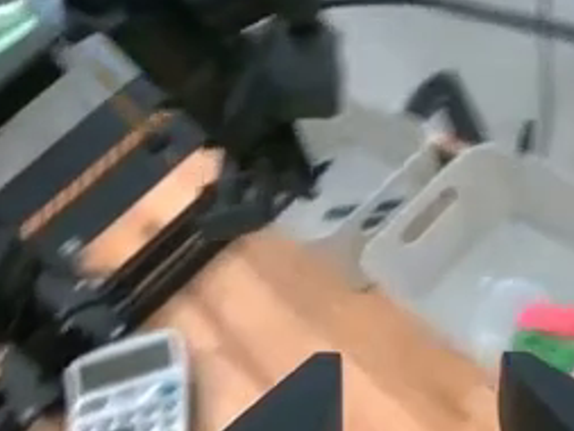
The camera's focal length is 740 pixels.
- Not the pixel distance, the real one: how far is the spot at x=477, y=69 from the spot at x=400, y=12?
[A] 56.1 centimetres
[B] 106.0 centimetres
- A
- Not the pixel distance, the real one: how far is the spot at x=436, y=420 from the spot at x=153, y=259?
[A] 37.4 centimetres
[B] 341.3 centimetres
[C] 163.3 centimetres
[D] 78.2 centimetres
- A
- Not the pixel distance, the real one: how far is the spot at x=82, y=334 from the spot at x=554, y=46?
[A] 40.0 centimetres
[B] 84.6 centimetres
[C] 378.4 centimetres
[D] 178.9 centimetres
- D
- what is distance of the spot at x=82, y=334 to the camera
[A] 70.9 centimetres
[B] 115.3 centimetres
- A
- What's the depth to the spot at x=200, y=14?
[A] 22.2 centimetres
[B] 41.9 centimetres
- B
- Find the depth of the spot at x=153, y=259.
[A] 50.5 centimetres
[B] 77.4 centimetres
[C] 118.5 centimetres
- B
